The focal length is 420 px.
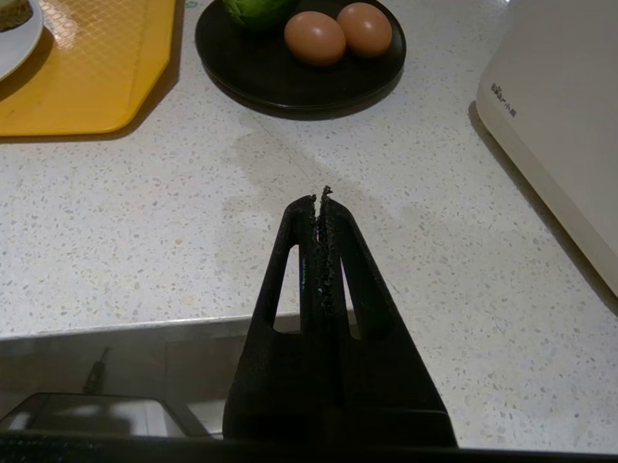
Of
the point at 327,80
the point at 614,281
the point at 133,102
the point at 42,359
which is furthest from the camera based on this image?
the point at 327,80

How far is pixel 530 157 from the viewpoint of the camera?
1.127 feet

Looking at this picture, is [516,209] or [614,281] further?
[516,209]

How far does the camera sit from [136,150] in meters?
0.34

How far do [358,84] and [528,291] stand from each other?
22.6 cm

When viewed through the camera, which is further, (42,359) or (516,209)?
(516,209)

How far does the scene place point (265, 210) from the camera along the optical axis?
1.063ft

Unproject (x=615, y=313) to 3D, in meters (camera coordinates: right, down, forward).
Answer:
(0.224, 0.060, 0.322)

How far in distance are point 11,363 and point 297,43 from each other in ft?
1.13

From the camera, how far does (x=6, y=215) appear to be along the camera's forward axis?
29.6 centimetres

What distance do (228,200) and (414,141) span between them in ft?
0.57

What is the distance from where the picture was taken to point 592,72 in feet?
0.91

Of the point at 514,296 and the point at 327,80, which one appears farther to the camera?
the point at 327,80

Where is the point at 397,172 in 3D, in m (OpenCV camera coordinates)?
(0.074, -0.050, 0.360)

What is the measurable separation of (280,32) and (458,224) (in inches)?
10.19

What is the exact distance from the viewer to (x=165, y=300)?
27.8 cm

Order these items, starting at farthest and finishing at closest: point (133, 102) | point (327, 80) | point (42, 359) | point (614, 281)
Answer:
1. point (327, 80)
2. point (133, 102)
3. point (614, 281)
4. point (42, 359)

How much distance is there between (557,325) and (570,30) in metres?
0.20

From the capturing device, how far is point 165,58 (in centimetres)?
37.7

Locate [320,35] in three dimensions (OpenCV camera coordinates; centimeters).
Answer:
(1.0, -17.5, 37.6)

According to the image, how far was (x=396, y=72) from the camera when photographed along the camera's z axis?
1.290 feet

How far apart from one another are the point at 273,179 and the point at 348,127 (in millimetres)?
89

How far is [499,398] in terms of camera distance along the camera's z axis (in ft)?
0.92
